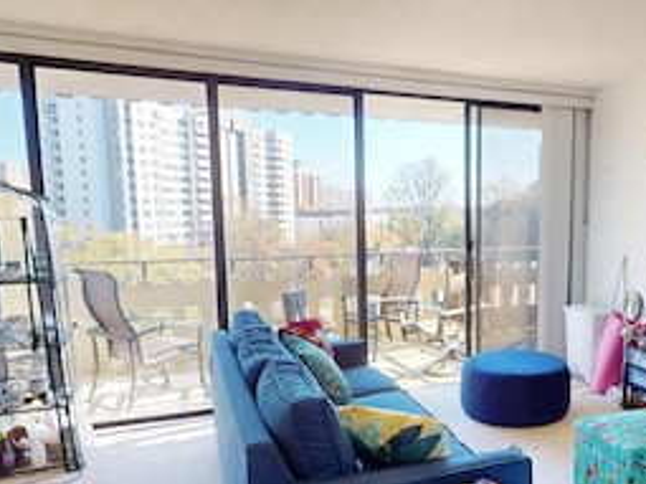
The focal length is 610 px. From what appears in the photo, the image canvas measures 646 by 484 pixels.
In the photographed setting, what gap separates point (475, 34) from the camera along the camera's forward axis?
348 cm

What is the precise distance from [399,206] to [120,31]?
7.15 feet

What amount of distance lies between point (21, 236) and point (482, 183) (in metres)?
3.17

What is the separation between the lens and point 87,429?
3.88 m

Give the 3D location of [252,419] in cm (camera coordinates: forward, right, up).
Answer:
(202, -20, -58)

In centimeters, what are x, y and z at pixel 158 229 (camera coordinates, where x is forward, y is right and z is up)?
(459, -105, 6)

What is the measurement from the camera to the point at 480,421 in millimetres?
3764

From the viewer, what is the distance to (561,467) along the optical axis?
9.89 ft

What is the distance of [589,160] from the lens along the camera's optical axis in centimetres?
493

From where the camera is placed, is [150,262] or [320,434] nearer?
[320,434]

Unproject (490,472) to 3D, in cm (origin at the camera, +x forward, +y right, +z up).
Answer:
(181, 53, -73)

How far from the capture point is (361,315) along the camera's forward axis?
4691 millimetres

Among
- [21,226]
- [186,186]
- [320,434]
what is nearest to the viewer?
[320,434]

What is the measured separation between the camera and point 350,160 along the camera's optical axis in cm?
462

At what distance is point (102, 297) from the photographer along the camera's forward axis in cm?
446

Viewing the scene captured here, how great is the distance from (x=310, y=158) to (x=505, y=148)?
1.64 m

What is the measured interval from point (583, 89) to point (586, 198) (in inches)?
35.6

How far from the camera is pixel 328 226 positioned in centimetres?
474

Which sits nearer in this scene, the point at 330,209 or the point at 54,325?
the point at 54,325

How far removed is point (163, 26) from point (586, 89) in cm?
320

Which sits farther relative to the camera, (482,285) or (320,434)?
(482,285)

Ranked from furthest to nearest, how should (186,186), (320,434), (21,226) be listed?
1. (186,186)
2. (21,226)
3. (320,434)

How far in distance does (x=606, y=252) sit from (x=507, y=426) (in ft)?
6.34
